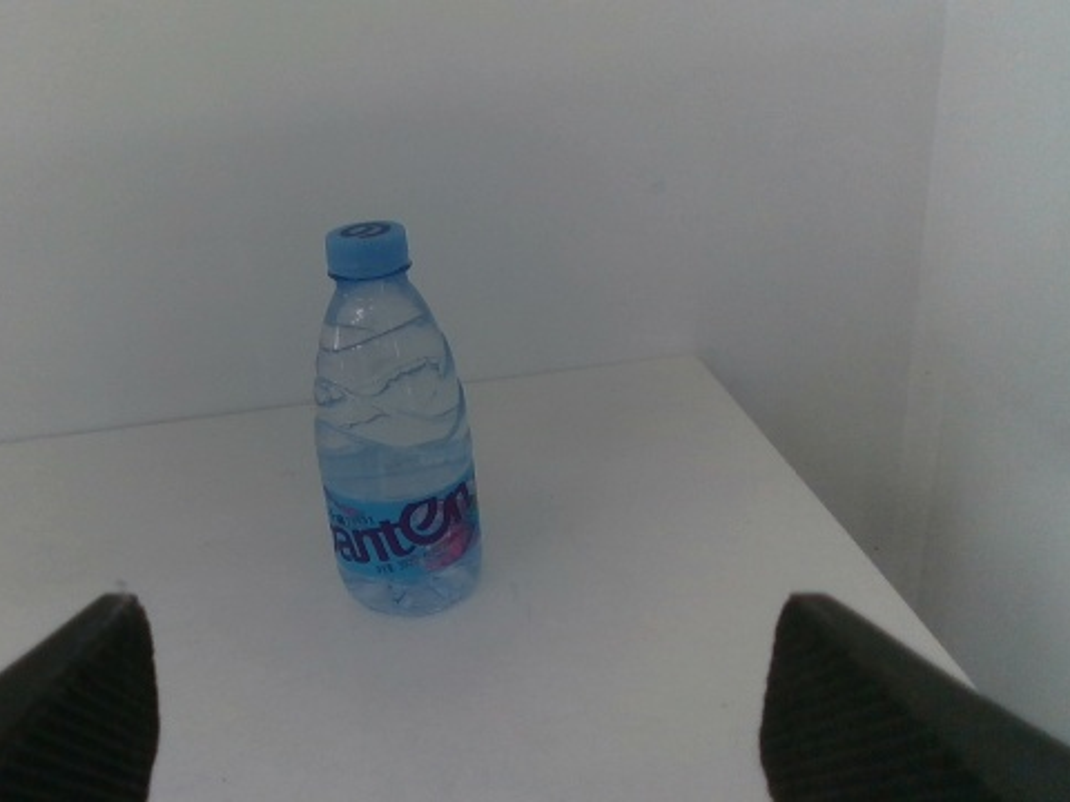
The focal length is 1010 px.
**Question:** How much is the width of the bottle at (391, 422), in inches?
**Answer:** Looks like 2.4 in.

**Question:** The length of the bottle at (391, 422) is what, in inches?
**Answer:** Maybe 6.5 in.

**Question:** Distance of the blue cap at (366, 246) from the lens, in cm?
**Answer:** That's 37.5 cm.

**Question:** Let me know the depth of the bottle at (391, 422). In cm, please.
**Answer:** Depth: 39.5 cm.

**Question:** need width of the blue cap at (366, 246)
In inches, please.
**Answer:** About 1.2 in, judging by the image.

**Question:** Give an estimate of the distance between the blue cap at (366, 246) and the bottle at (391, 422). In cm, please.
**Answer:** roughly 6.9 cm

